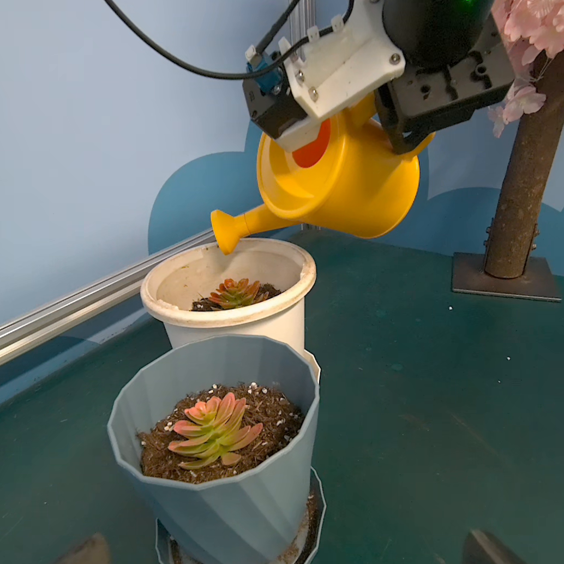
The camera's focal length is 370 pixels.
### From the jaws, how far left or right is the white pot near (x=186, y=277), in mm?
Left 107 mm

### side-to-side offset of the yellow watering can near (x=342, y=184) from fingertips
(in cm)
Right 4.1 cm

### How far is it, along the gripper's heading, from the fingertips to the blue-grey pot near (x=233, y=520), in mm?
73 mm

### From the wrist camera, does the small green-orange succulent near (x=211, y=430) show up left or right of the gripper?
Left

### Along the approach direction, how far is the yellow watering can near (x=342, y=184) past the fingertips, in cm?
22.4 cm

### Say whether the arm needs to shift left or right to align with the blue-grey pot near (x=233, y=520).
Left

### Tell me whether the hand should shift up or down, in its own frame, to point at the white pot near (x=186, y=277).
Down

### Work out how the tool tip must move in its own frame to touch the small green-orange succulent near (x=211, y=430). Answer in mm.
Left 50 mm / down 80 mm / forward 130 mm

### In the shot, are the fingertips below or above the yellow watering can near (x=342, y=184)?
Below

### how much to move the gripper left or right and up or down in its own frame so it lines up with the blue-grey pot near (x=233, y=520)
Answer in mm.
Left 29 mm / down 90 mm

